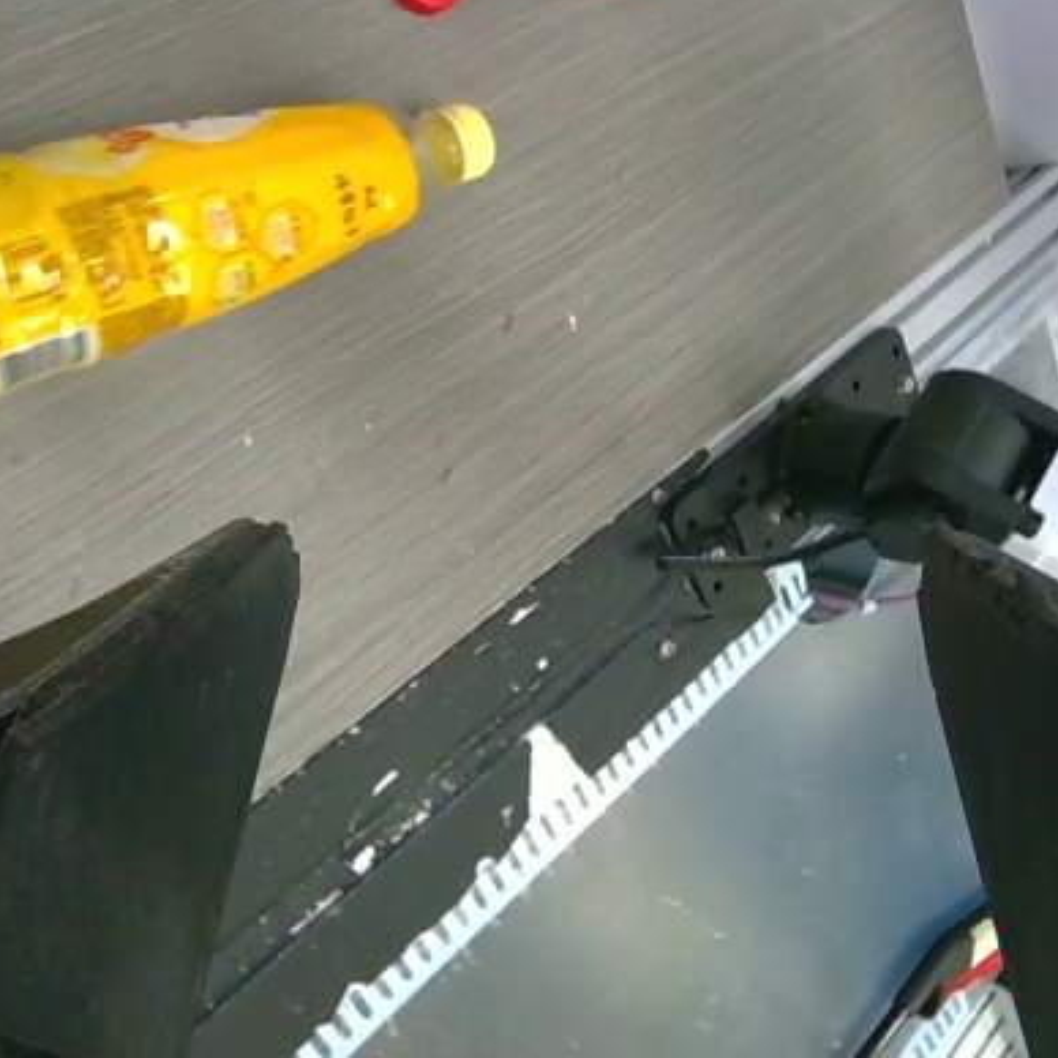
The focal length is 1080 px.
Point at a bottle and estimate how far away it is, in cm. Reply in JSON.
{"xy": [31, 265], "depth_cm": 30.1}
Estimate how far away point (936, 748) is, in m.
0.710
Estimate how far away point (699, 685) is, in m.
0.571
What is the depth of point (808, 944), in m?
0.644
